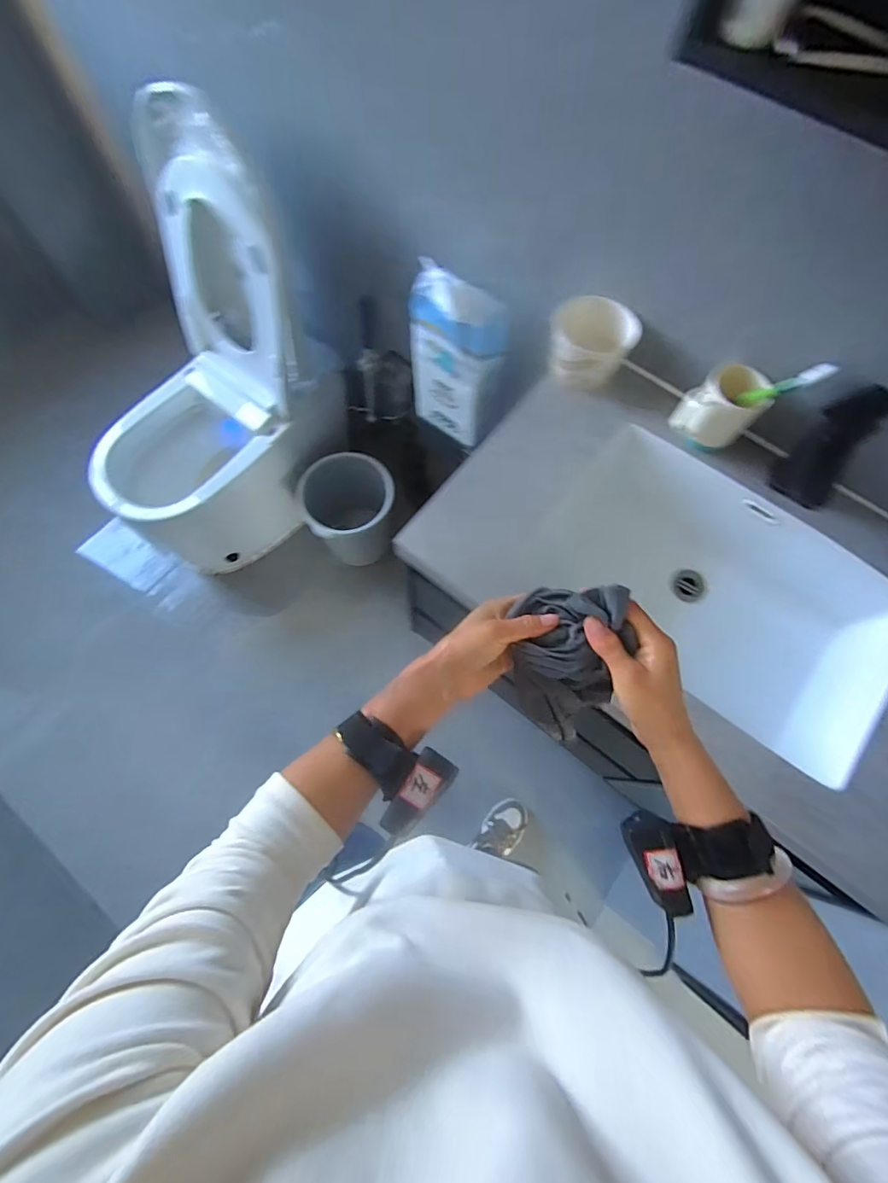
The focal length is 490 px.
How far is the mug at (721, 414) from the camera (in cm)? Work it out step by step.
Edge pixels: (687, 441), (758, 371)
Actual span ≈ 14.6 cm
Apparent span = sqrt((758 - 687)^2 + (441 - 371)^2) = 100 px
Depth = focal length * actual span / apparent span = 490 * 14.6 / 100 = 71.5 cm
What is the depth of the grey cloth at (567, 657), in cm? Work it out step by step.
Edge pixels: (564, 588), (564, 741)
Actual span ≈ 13.3 cm
Apparent span = 741 - 588 = 153 px
Depth = focal length * actual span / apparent span = 490 * 13.3 / 153 = 42.6 cm
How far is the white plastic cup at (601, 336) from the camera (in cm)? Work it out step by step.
Edge pixels: (595, 295), (595, 389)
Actual span ≈ 14.5 cm
Apparent span = 389 - 295 = 94 px
Depth = focal length * actual span / apparent span = 490 * 14.5 / 94 = 75.6 cm
